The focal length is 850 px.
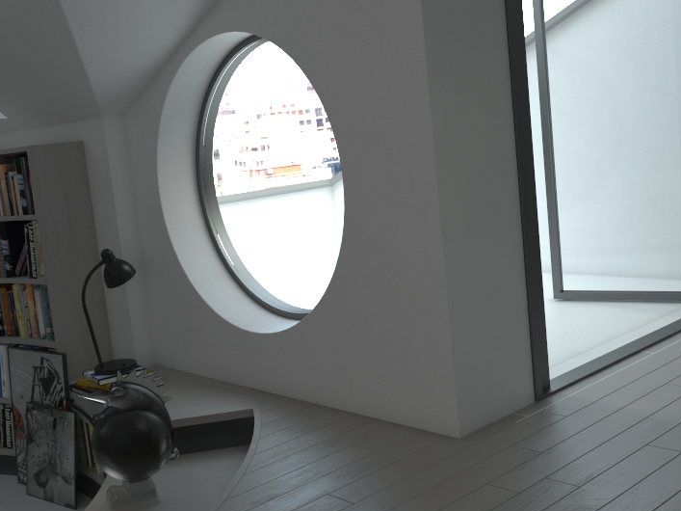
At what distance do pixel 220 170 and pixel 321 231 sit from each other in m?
9.82

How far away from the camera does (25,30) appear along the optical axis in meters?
3.89

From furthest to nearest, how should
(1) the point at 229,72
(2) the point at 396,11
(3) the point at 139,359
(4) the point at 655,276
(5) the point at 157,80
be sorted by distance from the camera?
(4) the point at 655,276 > (1) the point at 229,72 > (3) the point at 139,359 > (5) the point at 157,80 > (2) the point at 396,11

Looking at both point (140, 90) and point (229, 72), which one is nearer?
point (140, 90)

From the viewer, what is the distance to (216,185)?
105 ft

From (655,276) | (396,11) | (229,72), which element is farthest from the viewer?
(655,276)

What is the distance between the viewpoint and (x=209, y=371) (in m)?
4.62

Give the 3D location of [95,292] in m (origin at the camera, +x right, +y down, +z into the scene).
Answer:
(-1.46, 0.22, 5.02)

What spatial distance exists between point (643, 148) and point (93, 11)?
79.8 ft

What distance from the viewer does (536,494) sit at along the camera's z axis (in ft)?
9.34

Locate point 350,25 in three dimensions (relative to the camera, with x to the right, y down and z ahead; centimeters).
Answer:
(4, -92, 344)

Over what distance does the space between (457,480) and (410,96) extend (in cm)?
142

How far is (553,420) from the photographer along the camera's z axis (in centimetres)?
350

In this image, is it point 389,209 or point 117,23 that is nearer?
point 389,209

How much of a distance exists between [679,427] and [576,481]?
639mm

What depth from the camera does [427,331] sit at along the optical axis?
3425 millimetres

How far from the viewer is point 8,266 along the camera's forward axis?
511 centimetres

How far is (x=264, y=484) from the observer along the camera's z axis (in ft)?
10.2

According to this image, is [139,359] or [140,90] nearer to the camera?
[140,90]

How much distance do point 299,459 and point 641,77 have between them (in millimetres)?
24707

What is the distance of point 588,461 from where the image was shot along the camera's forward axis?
3073mm

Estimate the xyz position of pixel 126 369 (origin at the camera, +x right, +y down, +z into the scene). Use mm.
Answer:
(-1142, 610, 4501)

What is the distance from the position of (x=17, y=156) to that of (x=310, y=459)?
2702 mm
